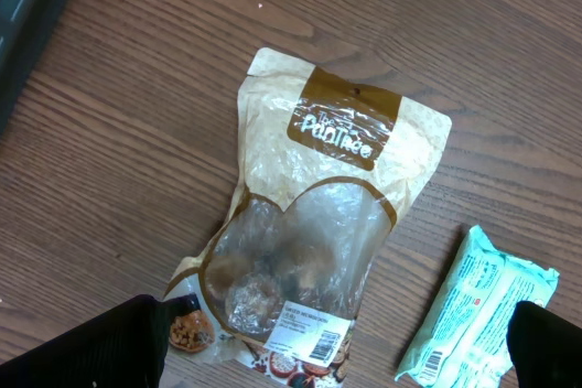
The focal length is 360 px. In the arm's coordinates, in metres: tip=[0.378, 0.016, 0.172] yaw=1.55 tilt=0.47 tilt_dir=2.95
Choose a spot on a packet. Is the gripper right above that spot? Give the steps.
Packet: pixel (478, 311)
Spot straight below the gripper: (314, 242)
Gap right in the image ~ 0.119 m
Gap up in the image ~ -0.052 m
Image right, in the arm's axes = (cos(yaw), sin(yaw)) = (cos(1.55), sin(1.55)) = (0.021, 1.000)
Image up, in the arm's axes = (-sin(yaw), cos(yaw)) = (-1.000, 0.021)
Move = gap right * image right + gap up * image up = 0.119 * (0.021, 1.000) + (-0.052) * (-1.000, 0.021) = (0.054, 0.118) m
Goal = tip + move = (0.378, 0.016) + (0.054, 0.118) = (0.432, 0.134) m
Distance to move = sqrt(0.054**2 + 0.118**2) = 0.130 m
Lined up (within 0.02 m)? 0.130 >= 0.02, so no
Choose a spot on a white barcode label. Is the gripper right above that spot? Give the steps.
White barcode label: pixel (311, 329)
Spot straight below the gripper: (314, 242)
Gap right in the image ~ -0.002 m
Gap up in the image ~ -0.056 m
Image right, in the arm's axes = (cos(yaw), sin(yaw)) = (cos(1.55), sin(1.55)) = (0.021, 1.000)
Image up, in the arm's axes = (-sin(yaw), cos(yaw)) = (-1.000, 0.021)
Move = gap right * image right + gap up * image up = -0.002 * (0.021, 1.000) + (-0.056) * (-1.000, 0.021) = (0.056, -0.003) m
Goal = tip + move = (0.378, 0.016) + (0.056, -0.003) = (0.434, 0.013) m
Distance to move = sqrt(0.056**2 + (-0.003)**2) = 0.056 m
Lined up (within 0.02 m)? 0.056 >= 0.02, so no
